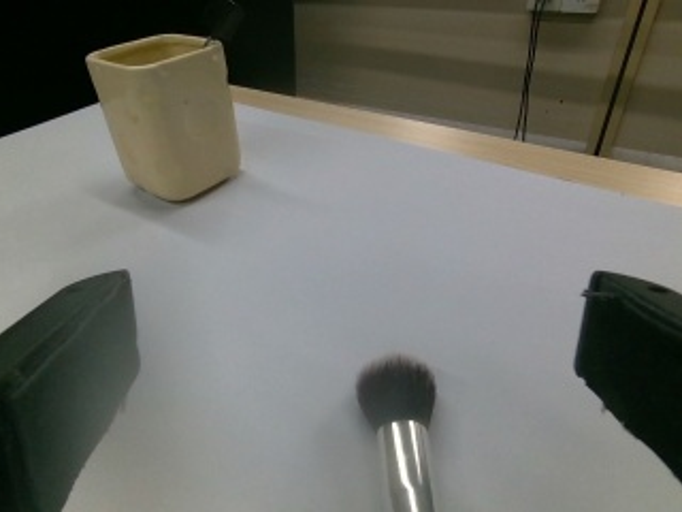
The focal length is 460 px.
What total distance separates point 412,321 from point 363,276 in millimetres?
47

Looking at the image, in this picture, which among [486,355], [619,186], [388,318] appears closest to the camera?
[486,355]

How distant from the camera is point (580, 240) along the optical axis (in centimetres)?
30.7

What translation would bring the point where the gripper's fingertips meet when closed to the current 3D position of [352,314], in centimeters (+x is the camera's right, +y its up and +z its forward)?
(0.4, -2.6, 14.8)

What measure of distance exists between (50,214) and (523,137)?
4.512ft

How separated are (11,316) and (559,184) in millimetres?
390

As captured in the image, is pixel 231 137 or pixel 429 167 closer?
pixel 231 137

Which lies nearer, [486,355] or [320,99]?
[486,355]

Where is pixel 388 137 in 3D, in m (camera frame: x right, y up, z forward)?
(0.050, 0.125, 0.493)

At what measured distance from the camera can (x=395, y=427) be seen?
0.606ft

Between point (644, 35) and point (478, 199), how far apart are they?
3.787 feet

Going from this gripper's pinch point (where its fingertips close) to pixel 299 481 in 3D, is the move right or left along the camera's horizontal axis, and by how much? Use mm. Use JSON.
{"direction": "left", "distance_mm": 19}

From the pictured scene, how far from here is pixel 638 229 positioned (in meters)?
0.314

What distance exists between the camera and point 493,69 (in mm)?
1372

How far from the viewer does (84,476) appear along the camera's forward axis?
0.619 feet

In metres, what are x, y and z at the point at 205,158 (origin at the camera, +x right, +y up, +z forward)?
(-0.107, 0.076, 0.359)

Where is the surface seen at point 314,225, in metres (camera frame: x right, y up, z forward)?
(-0.020, 0.022, 0.335)

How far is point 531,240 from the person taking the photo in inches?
12.19

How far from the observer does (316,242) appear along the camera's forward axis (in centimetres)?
31.8

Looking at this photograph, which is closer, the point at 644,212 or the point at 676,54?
the point at 644,212

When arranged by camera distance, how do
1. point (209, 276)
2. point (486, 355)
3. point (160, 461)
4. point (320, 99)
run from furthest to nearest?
point (320, 99), point (209, 276), point (486, 355), point (160, 461)

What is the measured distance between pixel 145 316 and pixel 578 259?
0.863 ft

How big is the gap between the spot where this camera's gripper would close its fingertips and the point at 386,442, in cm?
9.9

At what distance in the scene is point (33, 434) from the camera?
0.190ft

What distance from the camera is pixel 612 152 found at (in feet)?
4.446

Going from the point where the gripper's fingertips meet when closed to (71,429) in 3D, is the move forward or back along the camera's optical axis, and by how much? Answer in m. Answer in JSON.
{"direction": "back", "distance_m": 0.046}

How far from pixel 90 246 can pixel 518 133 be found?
1.373 metres
